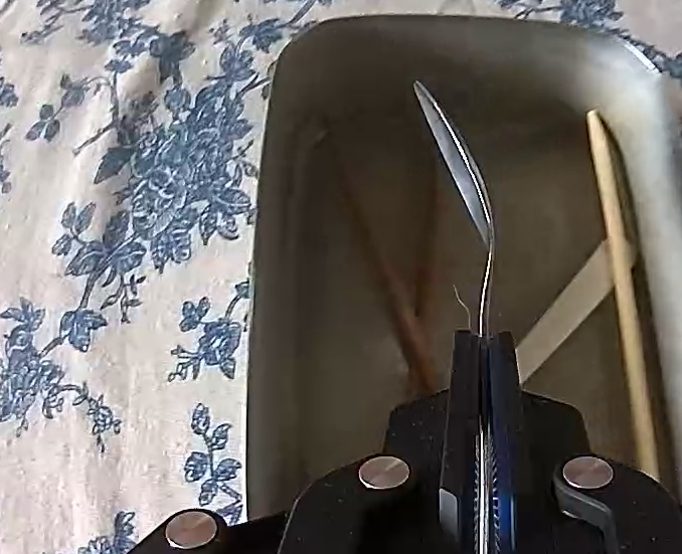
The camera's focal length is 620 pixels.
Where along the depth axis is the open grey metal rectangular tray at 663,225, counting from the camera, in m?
0.171 m
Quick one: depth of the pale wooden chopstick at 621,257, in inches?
7.4 in
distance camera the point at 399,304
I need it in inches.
8.0 in
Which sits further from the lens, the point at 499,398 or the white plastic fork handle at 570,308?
the white plastic fork handle at 570,308
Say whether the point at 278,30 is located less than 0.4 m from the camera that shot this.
yes
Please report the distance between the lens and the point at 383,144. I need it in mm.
224 mm
